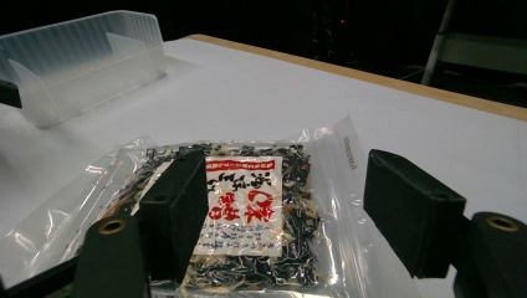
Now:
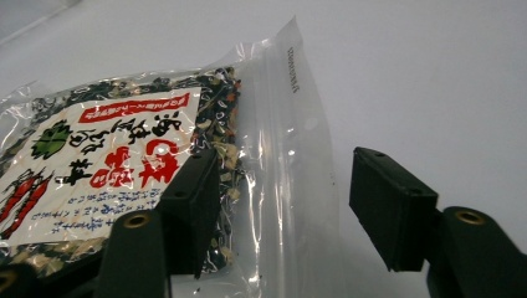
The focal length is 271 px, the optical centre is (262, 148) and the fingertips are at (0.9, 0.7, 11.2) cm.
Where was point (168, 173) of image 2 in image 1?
[266, 215]
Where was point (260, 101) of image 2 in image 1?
[327, 172]
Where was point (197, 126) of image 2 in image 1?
[283, 184]
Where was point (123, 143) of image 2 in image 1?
[229, 190]
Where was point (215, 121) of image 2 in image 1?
[296, 182]
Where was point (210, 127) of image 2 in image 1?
[294, 186]
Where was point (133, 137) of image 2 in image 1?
[236, 186]
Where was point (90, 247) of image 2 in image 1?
[215, 261]
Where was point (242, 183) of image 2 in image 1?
[323, 228]
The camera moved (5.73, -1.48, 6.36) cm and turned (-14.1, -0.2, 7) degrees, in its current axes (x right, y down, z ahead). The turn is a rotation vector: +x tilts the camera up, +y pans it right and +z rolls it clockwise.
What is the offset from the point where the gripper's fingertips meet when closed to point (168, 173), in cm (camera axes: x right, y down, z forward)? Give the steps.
Match in image 1: (266, 215)
Lens distortion: small
Without the rotation = (266, 215) rotated by (14.1, 0.2, -7) degrees = (271, 146)
Parallax in x = 271 - 168 = 103 px
Pixels from centre = 271 - 262 = 9 px
Depth = (focal length · move right - pixels from centre · move ahead) / parallax = (271 · 5.73 - 9 · 6.36) / 103 = (1552.83 - 57.24) / 103 = 1495.59 / 103 = 14.5 cm
Right of the camera = (x - centre x) · depth / focal length = (168 - 262) · 14.5 / 271 = -5.0 cm
Down from the camera = (y - centre y) · depth / focal length = (173 - 148) · 14.5 / 271 = 1.3 cm
Offset = (right, down, depth) - fingertips = (-5.0, 1.3, 14.5) - (0.9, 0.7, 11.2) = (-5.9, 0.6, 3.3) cm
Between the fingers? no
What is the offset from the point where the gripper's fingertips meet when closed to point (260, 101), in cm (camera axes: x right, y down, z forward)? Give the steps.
Match in image 1: (327, 172)
Lens distortion: small
Without the rotation = (327, 172) rotated by (14.1, 0.2, -7) degrees = (327, 97)
Parallax in x = 327 - 260 = 67 px
Pixels from centre = 327 - 262 = 65 px
Depth = (focal length · move right - pixels from centre · move ahead) / parallax = (271 · 5.73 - 65 · 6.36) / 67 = (1552.83 - 413.4) / 67 = 1139.43 / 67 = 17.0 cm
Right of the camera = (x - centre x) · depth / focal length = (260 - 262) · 17.0 / 271 = -0.1 cm
Down from the camera = (y - centre y) · depth / focal length = (101 - 148) · 17.0 / 271 = -2.9 cm
Offset = (right, down, depth) - fingertips = (-0.1, -2.9, 17.0) - (0.9, 0.7, 11.2) = (-1.0, -3.6, 5.8) cm
Between the fingers? no
